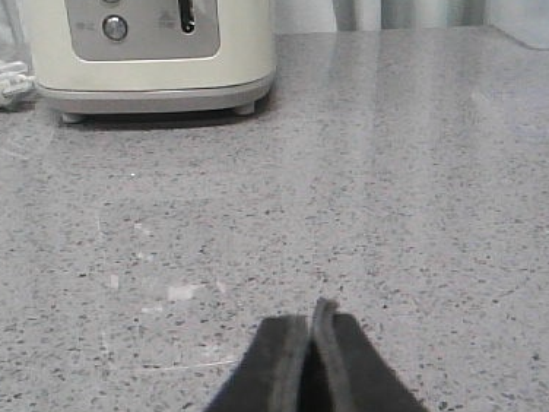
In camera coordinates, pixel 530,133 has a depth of 41.5cm.
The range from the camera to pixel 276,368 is 10.0cm.
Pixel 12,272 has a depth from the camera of 29.4cm.
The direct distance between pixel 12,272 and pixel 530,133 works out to 29.0cm.
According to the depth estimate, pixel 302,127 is 43.5cm from the camera.
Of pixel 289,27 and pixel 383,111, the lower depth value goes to pixel 383,111.
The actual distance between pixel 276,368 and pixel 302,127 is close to 34.3cm.
